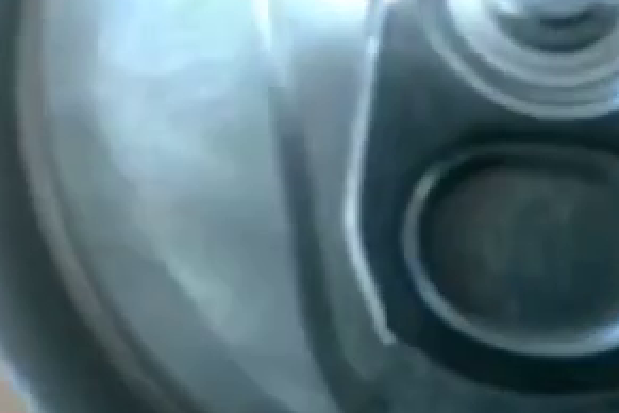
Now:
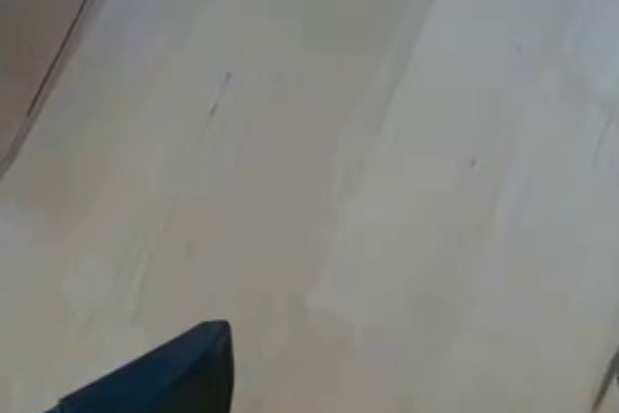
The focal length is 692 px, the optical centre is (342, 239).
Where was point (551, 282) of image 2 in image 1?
out of view
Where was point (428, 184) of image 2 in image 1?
out of view
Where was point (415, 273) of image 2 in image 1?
out of view
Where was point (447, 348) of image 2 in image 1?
out of view
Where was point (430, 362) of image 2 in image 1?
out of view
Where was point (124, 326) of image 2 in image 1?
out of view
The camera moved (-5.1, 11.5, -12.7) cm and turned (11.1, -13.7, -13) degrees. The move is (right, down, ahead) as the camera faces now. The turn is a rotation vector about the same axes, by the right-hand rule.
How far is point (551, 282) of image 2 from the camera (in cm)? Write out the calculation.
Same point in image 1: out of view, so can't triangulate
Depth by eye ≈ 21.7 cm
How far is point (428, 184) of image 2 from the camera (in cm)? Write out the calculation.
Same point in image 1: out of view, so can't triangulate
Depth by eye ≈ 23.7 cm
